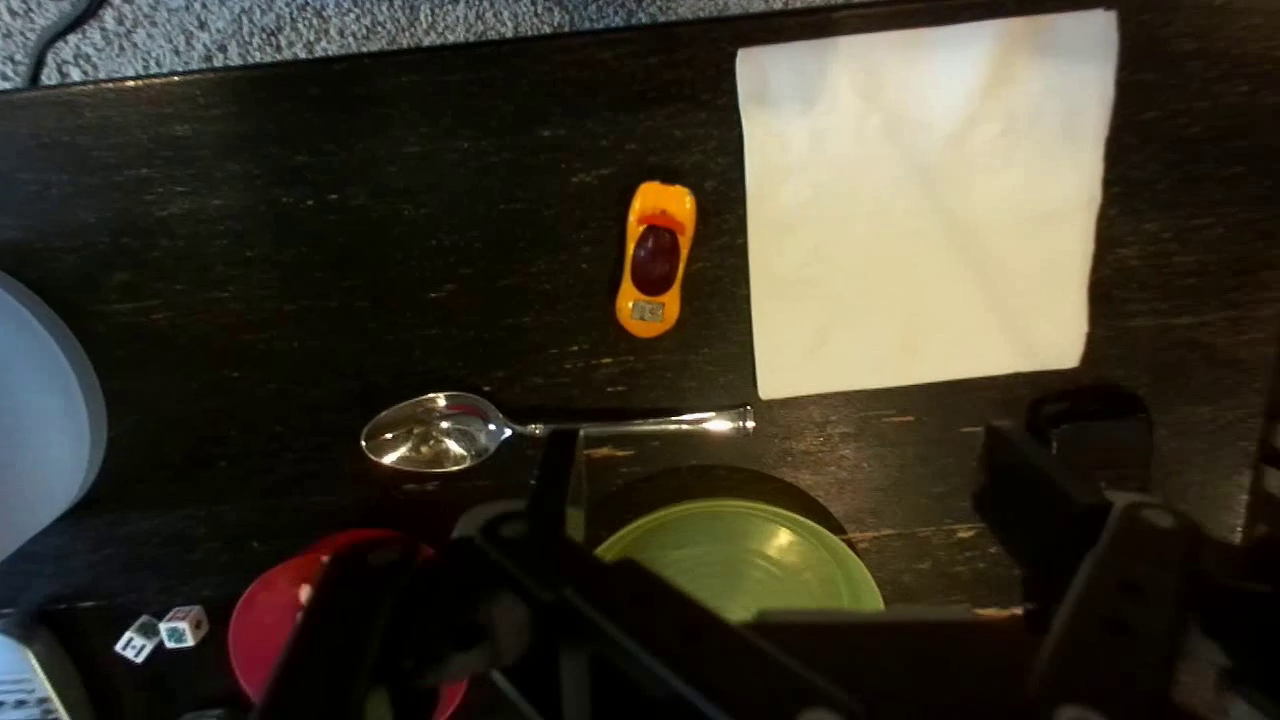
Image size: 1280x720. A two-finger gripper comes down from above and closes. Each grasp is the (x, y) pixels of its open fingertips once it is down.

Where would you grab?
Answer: [[750, 544], [832, 484]]

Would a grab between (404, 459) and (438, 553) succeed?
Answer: No

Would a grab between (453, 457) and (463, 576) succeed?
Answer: No

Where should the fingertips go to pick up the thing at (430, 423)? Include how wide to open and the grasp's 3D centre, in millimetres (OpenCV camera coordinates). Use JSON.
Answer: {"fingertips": [[419, 372], [451, 482]], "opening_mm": 62, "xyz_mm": [-107, 33, 374]}

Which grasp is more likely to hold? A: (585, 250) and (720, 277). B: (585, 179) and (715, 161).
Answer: A

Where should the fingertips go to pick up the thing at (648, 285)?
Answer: [[602, 252], [706, 267]]

